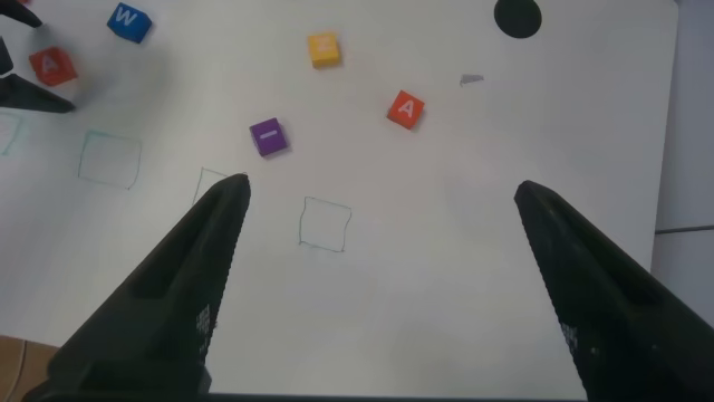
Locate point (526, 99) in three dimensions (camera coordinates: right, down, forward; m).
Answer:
(0.198, -0.121, 0.414)

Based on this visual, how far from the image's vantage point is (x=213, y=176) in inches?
14.67

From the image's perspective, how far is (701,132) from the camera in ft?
1.291

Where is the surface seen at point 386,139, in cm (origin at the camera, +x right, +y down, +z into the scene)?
(3.5, -7.2, 39.4)

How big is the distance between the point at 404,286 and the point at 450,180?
0.407 ft

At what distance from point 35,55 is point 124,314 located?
431 millimetres

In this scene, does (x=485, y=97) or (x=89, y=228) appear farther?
(x=485, y=97)

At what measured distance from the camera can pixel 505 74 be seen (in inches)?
16.40

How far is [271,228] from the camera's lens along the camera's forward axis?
0.371 m

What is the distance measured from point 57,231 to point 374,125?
33.7 centimetres

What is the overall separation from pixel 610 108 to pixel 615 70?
4.9cm

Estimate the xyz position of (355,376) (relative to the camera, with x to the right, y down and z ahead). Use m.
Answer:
(0.001, 0.170, 0.358)

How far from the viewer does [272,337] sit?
35.6cm

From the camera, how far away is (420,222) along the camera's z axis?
0.385 metres

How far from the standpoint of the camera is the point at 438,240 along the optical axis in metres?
0.384

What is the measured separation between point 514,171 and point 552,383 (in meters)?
0.226

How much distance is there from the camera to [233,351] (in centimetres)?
35.2

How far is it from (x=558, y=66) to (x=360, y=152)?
0.259 metres

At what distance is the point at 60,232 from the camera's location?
353 mm

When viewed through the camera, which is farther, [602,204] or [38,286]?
[602,204]
